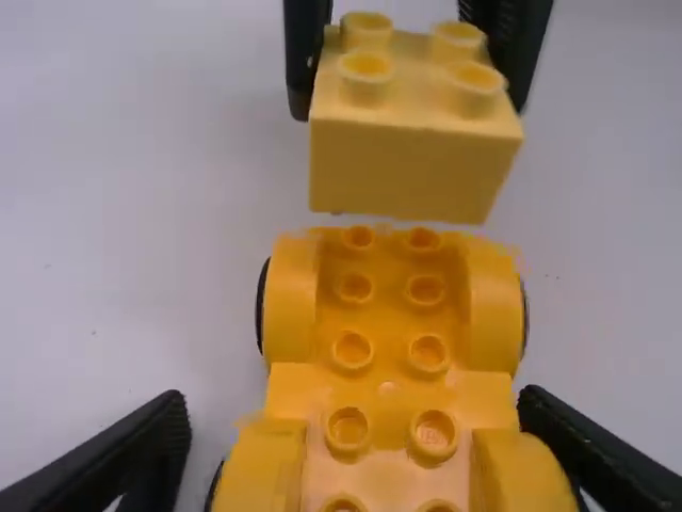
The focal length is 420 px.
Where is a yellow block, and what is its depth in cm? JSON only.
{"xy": [418, 133], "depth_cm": 6.0}
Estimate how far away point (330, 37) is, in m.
0.073
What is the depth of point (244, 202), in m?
0.151
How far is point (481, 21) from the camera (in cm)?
8.9
